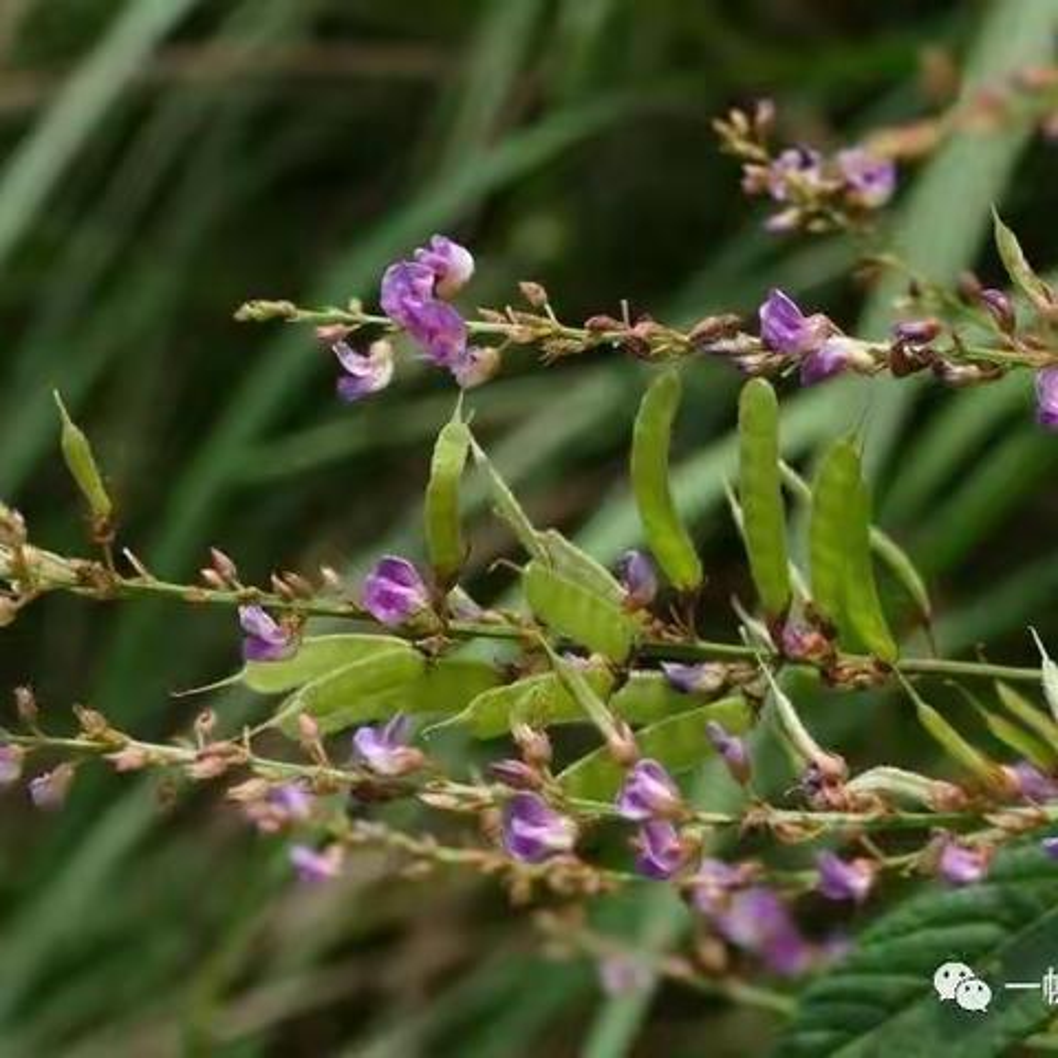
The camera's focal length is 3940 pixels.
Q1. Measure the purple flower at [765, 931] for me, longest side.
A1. 11 mm

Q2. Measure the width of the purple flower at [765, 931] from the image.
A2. 6 mm

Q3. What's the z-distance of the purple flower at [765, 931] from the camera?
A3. 438 mm

